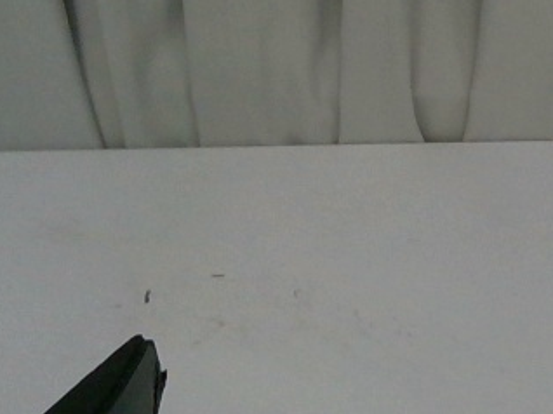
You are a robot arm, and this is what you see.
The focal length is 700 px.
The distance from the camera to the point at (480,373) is 42.8 centimeters.
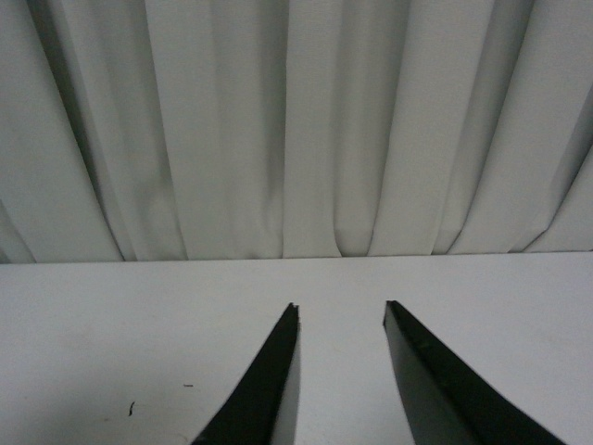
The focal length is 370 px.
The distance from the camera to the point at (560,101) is 38.9 centimeters.
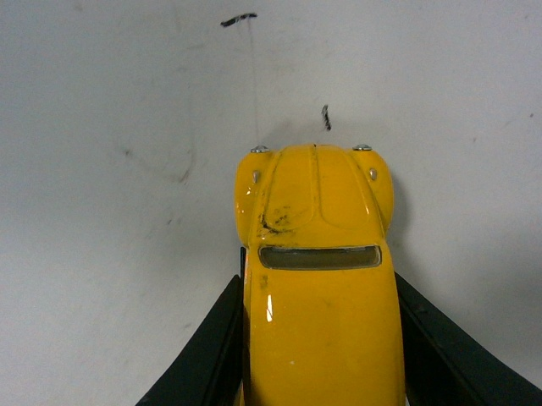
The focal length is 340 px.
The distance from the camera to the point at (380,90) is 12.6 centimeters.
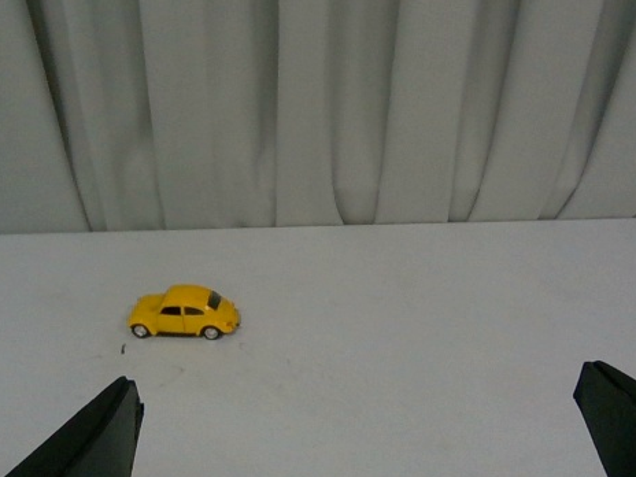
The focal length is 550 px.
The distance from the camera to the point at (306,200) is 63.5 centimeters.
